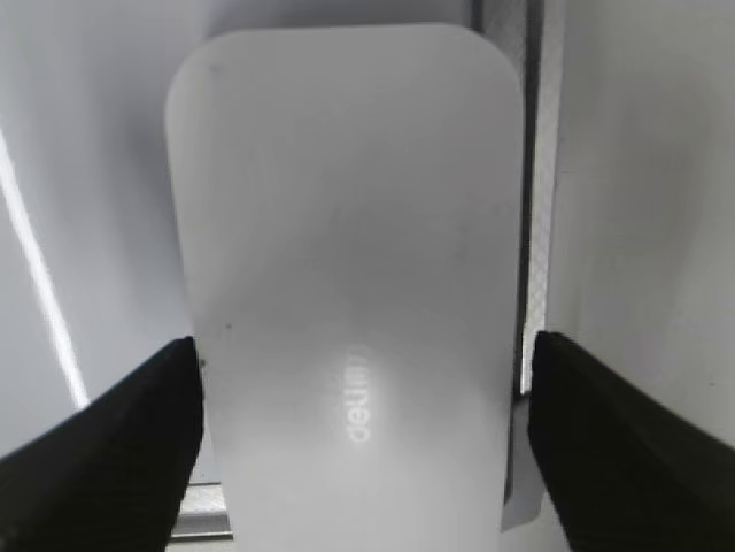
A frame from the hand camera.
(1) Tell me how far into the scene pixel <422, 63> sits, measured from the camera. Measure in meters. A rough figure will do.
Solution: That's 0.10m.
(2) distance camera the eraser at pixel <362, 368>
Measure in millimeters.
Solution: Looks like 114mm.
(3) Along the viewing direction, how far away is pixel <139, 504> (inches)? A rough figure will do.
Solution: It's about 4in away.
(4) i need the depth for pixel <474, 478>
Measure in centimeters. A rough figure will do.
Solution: Close to 13cm.
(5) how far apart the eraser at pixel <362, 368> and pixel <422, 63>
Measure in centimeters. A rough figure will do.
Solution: Best guess: 6cm.
